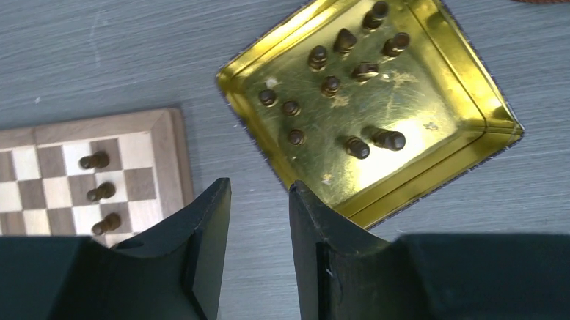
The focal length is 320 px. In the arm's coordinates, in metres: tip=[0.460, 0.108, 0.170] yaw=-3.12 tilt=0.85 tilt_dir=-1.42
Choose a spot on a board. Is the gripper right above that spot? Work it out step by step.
Board: pixel (33, 182)
Going straight down, the gripper lands at: (279, 164)
Error right in the picture ≈ -0.248 m
Error up in the picture ≈ -0.022 m
Picture right, in the arm's axes = (cos(yaw), sin(yaw)) = (cos(-3.12), sin(-3.12)) = (-1.000, -0.022)
Picture up, in the arm's axes = (-sin(yaw), cos(yaw)) = (0.022, -1.000)
Move = error right × picture right + error up × picture up = -0.248 × (-1.000, -0.022) + (-0.022) × (0.022, -1.000) = (0.248, 0.027) m
New position = tip + move = (0.460, 0.108) + (0.248, 0.027) = (0.708, 0.135) m
Distance to move = √(0.248² + 0.027²) = 0.249 m
Lined up (within 0.02 m)? 0.249 ≥ 0.02, so no
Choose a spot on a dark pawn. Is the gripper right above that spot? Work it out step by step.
Dark pawn: pixel (104, 191)
Going straight down, the gripper lands at: (279, 164)
Error right in the picture ≈ -0.161 m
Error up in the picture ≈ -0.027 m
Picture right, in the arm's axes = (cos(yaw), sin(yaw)) = (cos(-3.12), sin(-3.12)) = (-1.000, -0.022)
Picture up, in the arm's axes = (-sin(yaw), cos(yaw)) = (0.022, -1.000)
Move = error right × picture right + error up × picture up = -0.161 × (-1.000, -0.022) + (-0.027) × (0.022, -1.000) = (0.160, 0.031) m
New position = tip + move = (0.460, 0.108) + (0.160, 0.031) = (0.620, 0.139) m
Distance to move = √(0.160² + 0.031²) = 0.163 m
Lined up (within 0.02 m)? 0.163 ≥ 0.02, so no
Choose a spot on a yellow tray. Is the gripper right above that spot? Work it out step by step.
Yellow tray: pixel (430, 98)
Going straight down, the gripper lands at: (279, 164)
Error right in the picture ≈ 0.128 m
Error up in the picture ≈ 0.056 m
Picture right, in the arm's axes = (cos(yaw), sin(yaw)) = (cos(-3.12), sin(-3.12)) = (-1.000, -0.022)
Picture up, in the arm's axes = (-sin(yaw), cos(yaw)) = (0.022, -1.000)
Move = error right × picture right + error up × picture up = 0.128 × (-1.000, -0.022) + 0.056 × (0.022, -1.000) = (-0.127, -0.059) m
New position = tip + move = (0.460, 0.108) + (-0.127, -0.059) = (0.333, 0.049) m
Distance to move = √((-0.127)² + (-0.059)²) = 0.140 m
Lined up (within 0.02 m)? 0.140 ≥ 0.02, so no
